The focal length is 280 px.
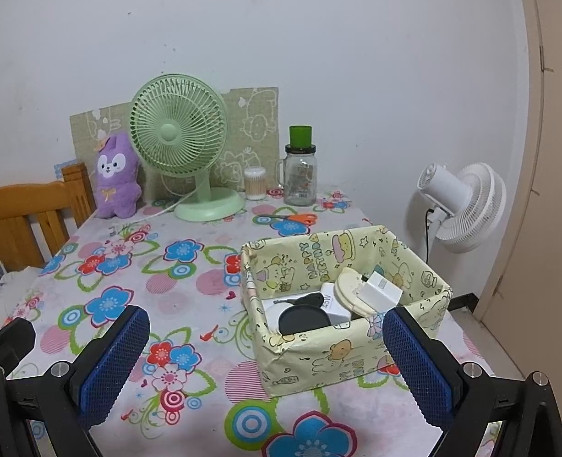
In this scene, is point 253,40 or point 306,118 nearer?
point 253,40

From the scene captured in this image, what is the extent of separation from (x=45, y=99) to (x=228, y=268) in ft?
2.452

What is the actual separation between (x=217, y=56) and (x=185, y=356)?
67.0 cm

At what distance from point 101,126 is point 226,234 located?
486 millimetres

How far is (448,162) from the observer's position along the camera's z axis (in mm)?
846

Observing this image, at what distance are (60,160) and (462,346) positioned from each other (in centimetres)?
102.0

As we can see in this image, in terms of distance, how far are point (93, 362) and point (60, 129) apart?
852 mm

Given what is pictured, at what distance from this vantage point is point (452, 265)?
1106mm

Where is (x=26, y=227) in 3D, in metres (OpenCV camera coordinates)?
(-0.856, -0.005, 0.662)

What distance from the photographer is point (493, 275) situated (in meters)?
1.083

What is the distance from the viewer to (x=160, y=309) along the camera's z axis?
0.363 m

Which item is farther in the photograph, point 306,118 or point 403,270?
point 306,118

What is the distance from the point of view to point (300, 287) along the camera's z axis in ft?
1.213

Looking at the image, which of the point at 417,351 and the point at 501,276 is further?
the point at 501,276

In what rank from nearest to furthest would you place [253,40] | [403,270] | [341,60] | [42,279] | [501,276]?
[403,270], [42,279], [253,40], [341,60], [501,276]

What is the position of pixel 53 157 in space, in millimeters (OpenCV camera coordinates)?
(-679, -216, 624)

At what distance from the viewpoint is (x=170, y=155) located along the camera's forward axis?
1.665 feet

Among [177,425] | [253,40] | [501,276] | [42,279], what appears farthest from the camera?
[501,276]

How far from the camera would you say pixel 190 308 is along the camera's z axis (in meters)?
0.369

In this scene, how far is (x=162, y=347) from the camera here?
30.4 cm

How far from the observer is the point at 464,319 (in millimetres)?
1205

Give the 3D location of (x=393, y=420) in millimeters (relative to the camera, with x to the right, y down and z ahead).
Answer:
(114, 189, 216)

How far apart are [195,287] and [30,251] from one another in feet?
2.627
